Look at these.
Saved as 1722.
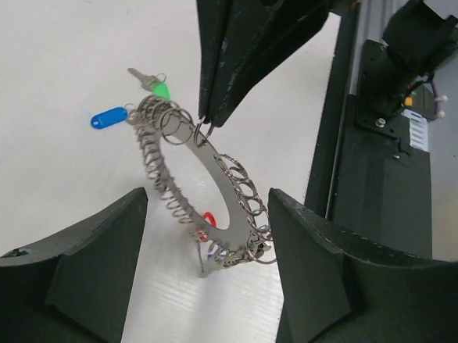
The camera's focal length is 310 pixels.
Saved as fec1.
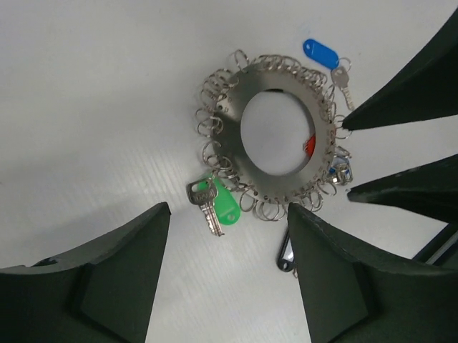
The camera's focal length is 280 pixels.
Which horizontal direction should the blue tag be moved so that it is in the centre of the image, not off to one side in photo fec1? left
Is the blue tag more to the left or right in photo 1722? left
